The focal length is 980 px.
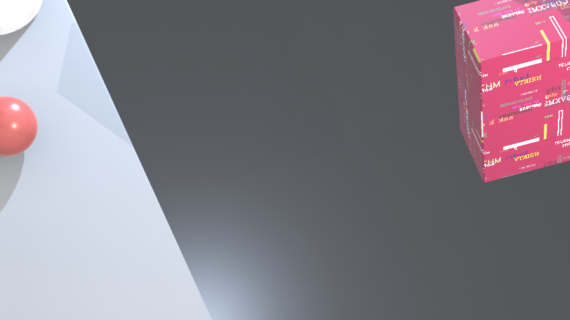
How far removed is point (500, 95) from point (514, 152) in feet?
0.140

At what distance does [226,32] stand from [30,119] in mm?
1198

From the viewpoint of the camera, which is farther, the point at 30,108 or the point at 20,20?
the point at 20,20

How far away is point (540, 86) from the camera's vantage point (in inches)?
17.71

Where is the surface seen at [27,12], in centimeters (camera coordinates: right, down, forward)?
(-19.6, -11.3, 75.0)

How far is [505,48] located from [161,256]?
13.31 inches

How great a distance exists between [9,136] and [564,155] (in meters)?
0.381

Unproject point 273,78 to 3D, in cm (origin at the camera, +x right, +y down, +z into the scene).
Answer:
(-2.1, -15.2, 183.4)

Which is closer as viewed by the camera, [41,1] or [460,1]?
[41,1]

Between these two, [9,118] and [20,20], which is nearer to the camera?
[9,118]

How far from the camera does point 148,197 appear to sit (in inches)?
28.00

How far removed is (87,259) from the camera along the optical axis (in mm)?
684

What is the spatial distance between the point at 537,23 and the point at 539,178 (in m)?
1.416

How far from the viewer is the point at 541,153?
0.485 meters

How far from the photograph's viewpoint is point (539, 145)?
1.576ft

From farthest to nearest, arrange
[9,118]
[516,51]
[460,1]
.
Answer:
[460,1]
[9,118]
[516,51]

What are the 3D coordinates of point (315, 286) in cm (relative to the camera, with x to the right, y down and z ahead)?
(5.1, 21.3, 165.6)

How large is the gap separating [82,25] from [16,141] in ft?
3.903

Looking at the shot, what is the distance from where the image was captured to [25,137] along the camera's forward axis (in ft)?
2.256

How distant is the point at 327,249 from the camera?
5.545ft

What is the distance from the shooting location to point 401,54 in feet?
6.220

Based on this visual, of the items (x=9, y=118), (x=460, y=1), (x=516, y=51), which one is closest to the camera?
(x=516, y=51)

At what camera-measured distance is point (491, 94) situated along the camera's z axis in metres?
0.448
